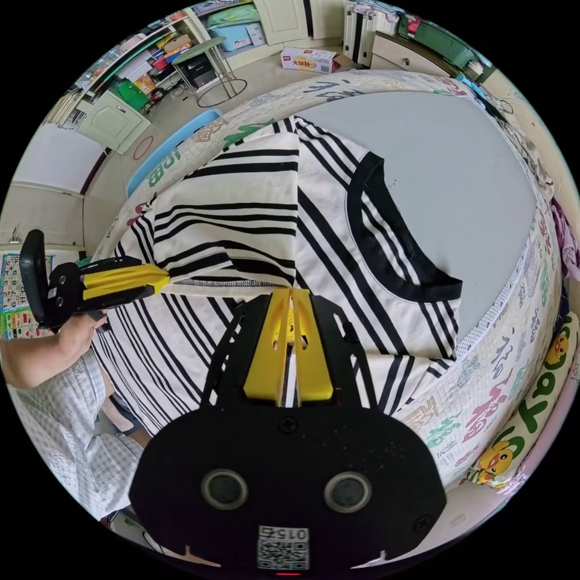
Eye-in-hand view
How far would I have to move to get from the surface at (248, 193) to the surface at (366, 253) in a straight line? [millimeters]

145 millimeters

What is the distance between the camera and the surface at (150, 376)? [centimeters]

22.4 centimeters

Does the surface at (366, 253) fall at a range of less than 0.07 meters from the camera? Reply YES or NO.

NO

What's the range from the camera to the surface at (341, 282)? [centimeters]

17.0 centimeters

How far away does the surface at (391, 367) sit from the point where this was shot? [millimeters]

170 millimeters

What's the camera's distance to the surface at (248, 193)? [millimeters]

169 millimeters

